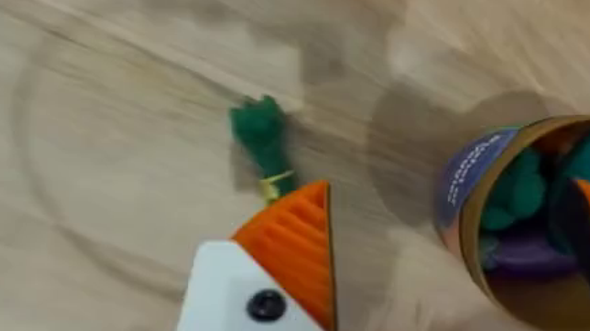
lens-to-pixel (276,96) distance	32.4 centimeters
pixel (159,112) z distance from camera	32.6 centimeters
depth of pixel (506,2)	31.7 centimeters
pixel (95,149) z-depth	33.1 centimeters
depth at pixel (23,307)	34.8 centimeters
real distance pixel (23,307) to pixel (311,38)	27.0 centimeters
